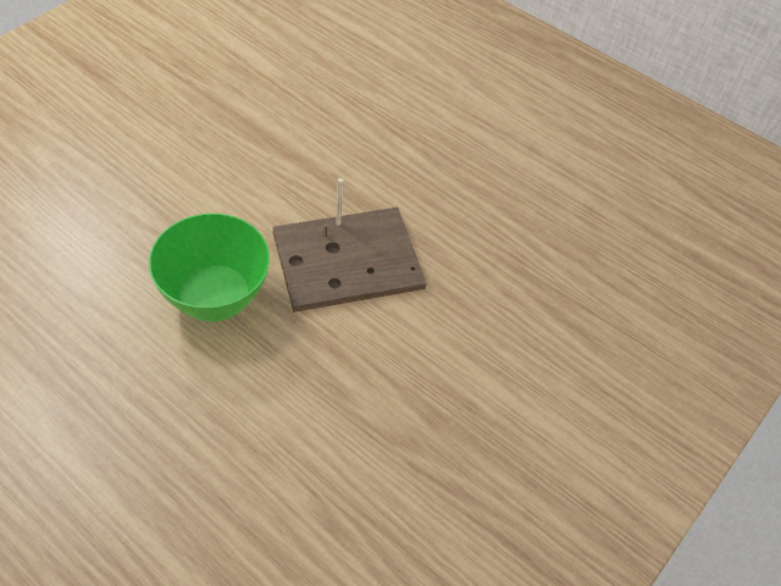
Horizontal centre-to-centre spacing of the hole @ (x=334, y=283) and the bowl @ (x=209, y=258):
12.8 cm
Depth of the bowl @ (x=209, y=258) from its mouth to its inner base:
5.7 cm
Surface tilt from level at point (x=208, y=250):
63°
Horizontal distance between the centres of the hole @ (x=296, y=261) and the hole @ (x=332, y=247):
4.4 cm
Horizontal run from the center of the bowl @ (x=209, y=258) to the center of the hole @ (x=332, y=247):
13.9 cm
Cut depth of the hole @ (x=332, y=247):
0.9 cm
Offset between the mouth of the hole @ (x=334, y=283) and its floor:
0.9 cm
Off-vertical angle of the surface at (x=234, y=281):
89°
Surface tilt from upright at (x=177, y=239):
18°
